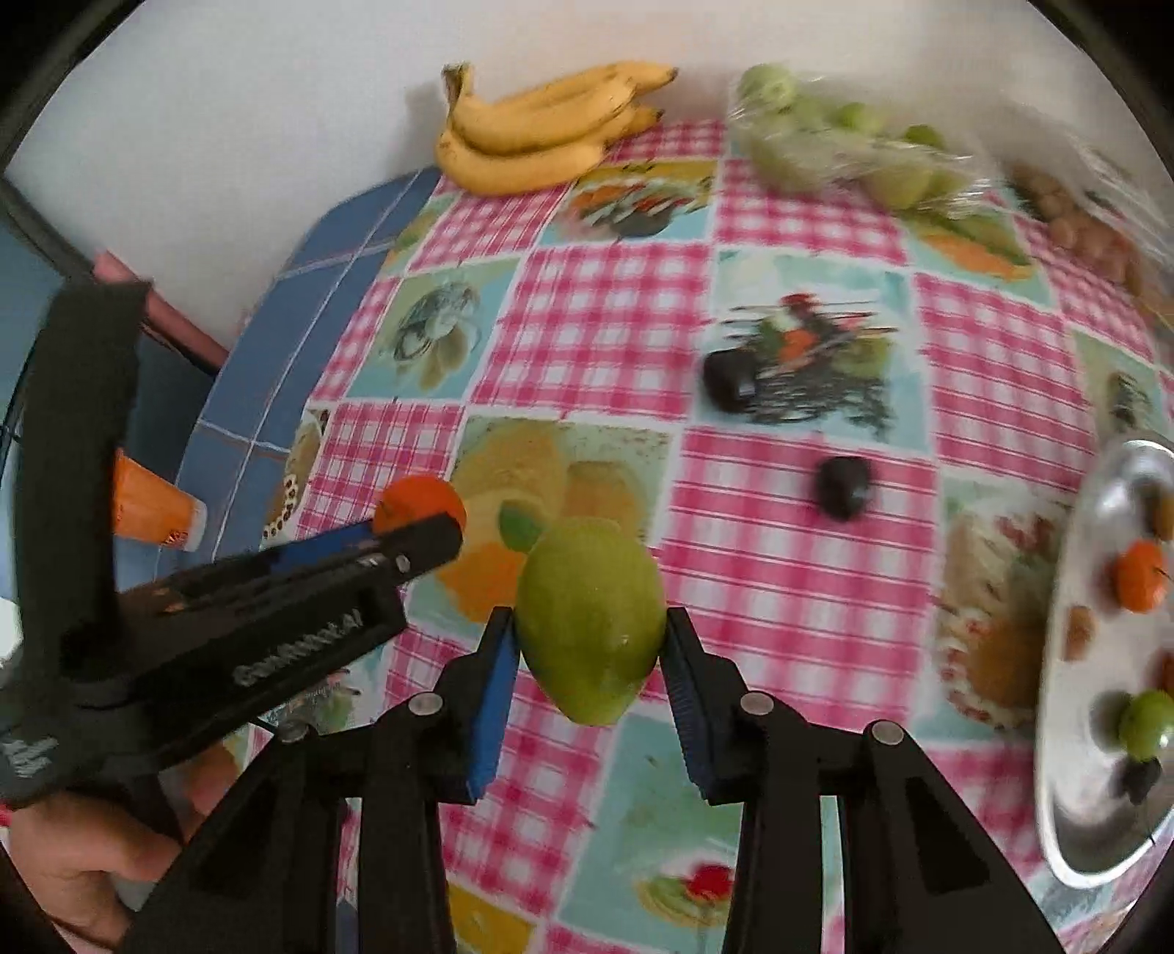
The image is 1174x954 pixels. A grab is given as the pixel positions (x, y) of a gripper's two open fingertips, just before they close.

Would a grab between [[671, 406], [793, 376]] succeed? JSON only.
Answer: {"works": true}

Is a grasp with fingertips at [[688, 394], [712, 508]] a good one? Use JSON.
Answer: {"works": false, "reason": "slips"}

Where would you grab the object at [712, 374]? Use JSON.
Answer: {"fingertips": [[681, 393], [782, 391]]}

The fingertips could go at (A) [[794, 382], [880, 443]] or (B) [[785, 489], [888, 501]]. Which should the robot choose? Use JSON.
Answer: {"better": "B", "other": "misses"}

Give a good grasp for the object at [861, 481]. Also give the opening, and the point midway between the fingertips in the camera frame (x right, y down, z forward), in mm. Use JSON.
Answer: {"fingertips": [[792, 462], [882, 528]], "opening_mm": 49, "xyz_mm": [106, -4, 168]}

